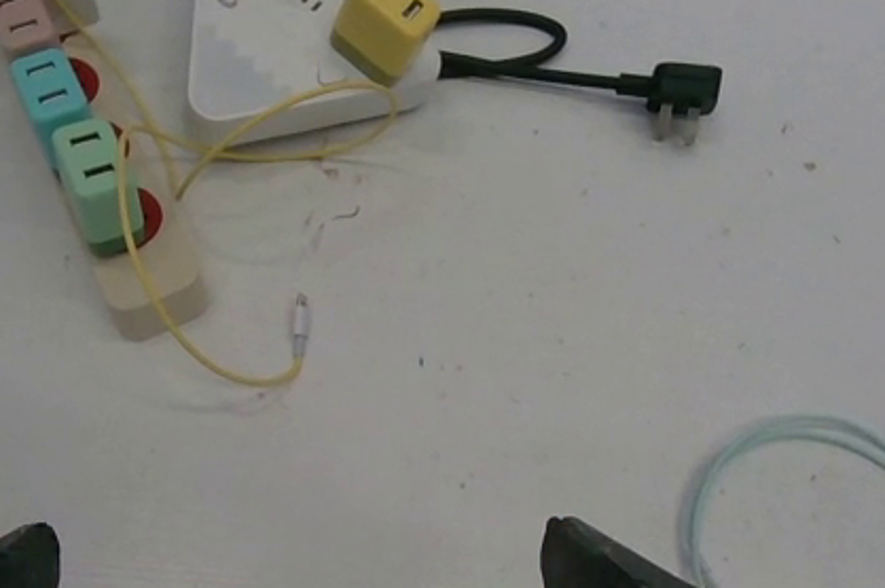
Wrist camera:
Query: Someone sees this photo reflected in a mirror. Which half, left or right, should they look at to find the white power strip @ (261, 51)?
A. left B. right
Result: B
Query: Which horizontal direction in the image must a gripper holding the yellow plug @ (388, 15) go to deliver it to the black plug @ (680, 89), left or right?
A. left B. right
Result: B
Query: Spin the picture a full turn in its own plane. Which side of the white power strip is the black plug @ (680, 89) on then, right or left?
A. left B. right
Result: B
